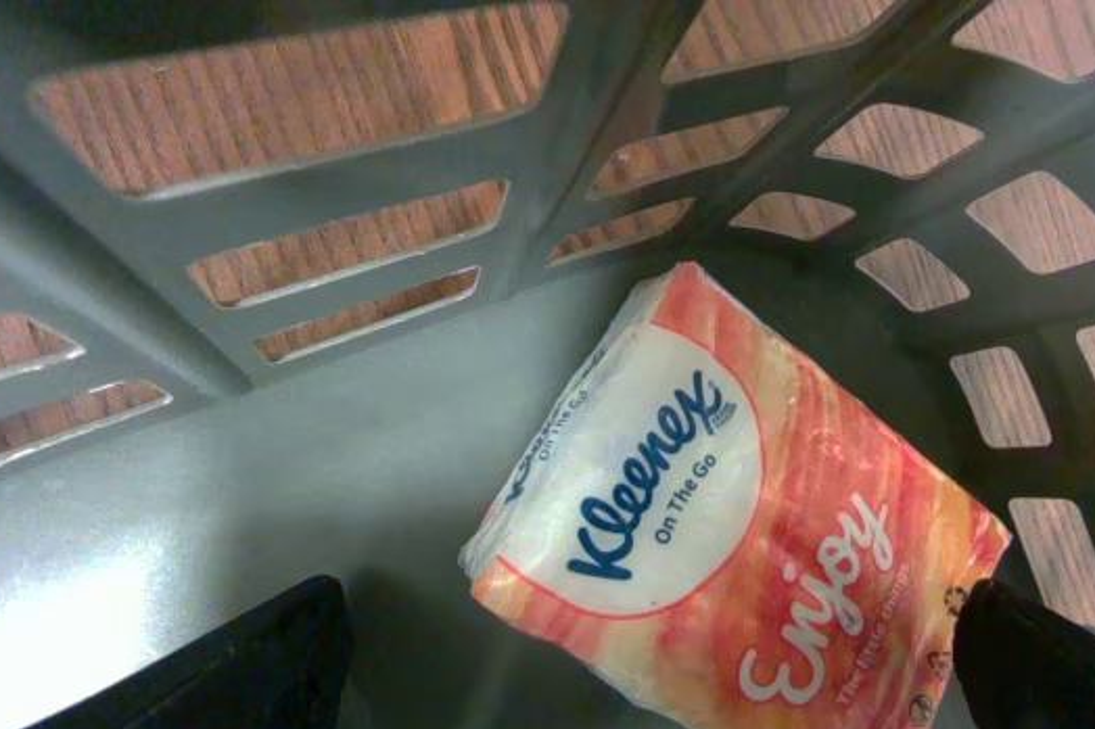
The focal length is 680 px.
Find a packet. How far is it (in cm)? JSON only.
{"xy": [728, 542], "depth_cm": 8.9}
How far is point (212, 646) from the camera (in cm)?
7.4
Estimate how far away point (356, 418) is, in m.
0.098
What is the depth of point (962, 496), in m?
0.108
